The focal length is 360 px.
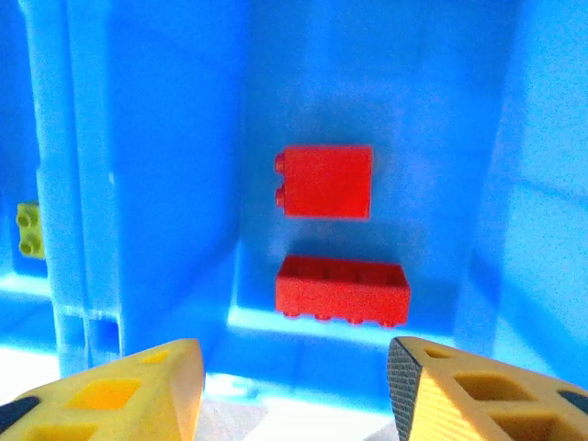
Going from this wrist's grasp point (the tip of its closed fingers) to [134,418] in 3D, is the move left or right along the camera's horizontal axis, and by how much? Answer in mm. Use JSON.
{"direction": "left", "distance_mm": 26}

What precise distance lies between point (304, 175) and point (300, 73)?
58 mm

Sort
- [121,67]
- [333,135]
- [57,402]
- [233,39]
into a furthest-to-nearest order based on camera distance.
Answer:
[333,135] → [233,39] → [121,67] → [57,402]

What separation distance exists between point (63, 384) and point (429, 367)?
2.77 inches

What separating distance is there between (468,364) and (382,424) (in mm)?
183

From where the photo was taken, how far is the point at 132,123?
0.10 m

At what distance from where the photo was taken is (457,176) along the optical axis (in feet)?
0.59

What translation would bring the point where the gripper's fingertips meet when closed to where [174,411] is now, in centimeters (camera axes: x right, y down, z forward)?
(-2.5, 0.3, -2.1)

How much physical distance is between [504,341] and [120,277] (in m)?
0.15

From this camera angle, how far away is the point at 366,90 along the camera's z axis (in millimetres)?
178

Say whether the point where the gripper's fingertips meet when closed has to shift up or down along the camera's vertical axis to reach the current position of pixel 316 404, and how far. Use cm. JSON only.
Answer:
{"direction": "down", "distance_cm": 4.7}

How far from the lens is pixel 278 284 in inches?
6.84

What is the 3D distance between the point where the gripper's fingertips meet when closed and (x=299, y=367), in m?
0.09

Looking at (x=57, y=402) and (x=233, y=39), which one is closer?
(x=57, y=402)

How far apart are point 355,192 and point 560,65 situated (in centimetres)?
9.3

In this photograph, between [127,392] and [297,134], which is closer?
[127,392]

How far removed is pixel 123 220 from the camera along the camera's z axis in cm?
9.5

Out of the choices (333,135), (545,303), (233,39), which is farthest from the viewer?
(333,135)

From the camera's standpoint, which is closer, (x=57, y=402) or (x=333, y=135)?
(x=57, y=402)

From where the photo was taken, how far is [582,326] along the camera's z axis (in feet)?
0.38

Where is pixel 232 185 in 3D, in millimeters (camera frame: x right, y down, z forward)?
(-29, -19, 185)

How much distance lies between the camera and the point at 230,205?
18.4cm

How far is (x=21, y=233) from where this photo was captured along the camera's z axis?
203mm

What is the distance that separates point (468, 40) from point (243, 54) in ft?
0.35

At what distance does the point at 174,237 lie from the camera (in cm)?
12.6

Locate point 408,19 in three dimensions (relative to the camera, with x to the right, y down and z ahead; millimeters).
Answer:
(56, -95, 169)

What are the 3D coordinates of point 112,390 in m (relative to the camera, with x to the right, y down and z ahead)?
(-0.035, 0.033, 0.070)
